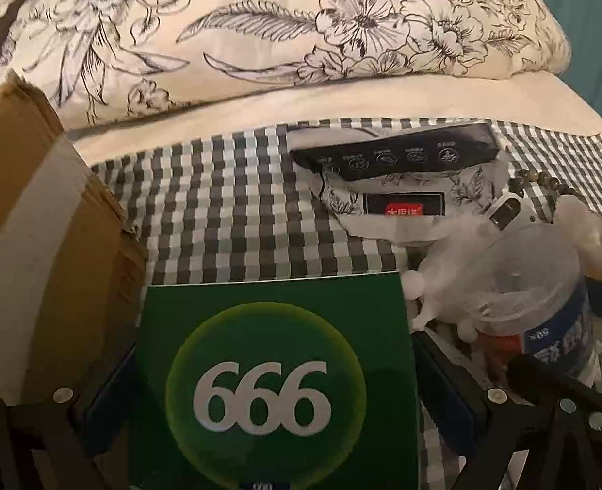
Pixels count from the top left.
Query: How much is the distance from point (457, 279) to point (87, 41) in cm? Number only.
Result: 37.6
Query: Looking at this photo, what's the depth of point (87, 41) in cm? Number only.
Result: 19.3
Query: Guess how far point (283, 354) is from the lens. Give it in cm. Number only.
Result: 8.1
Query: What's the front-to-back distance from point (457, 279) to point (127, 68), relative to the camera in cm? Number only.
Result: 8.5
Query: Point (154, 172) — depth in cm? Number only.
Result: 23.2
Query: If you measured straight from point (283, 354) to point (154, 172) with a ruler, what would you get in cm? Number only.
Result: 21.6
